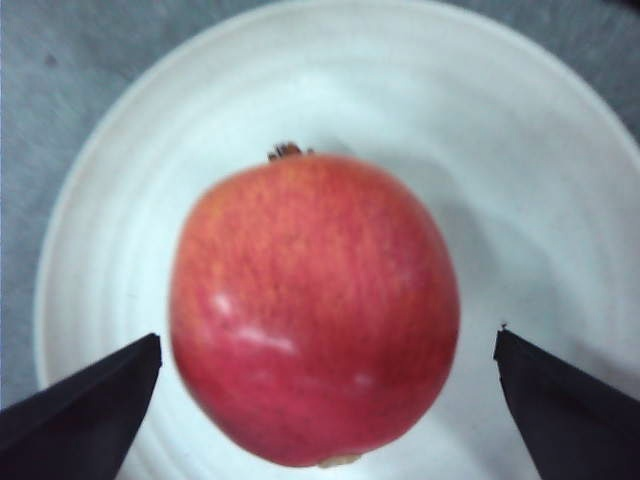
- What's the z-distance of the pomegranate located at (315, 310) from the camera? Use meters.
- About 0.091 meters.
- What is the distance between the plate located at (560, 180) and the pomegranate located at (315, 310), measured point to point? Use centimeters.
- I get 10.7 centimeters.
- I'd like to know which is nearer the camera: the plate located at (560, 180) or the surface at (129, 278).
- The plate located at (560, 180) is the nearer one.
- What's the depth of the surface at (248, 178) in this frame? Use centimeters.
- The camera is 10.8 centimeters from the surface at (248, 178).
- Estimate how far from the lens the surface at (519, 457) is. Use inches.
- It's about 5.7 inches away.
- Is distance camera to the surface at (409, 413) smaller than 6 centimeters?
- nope
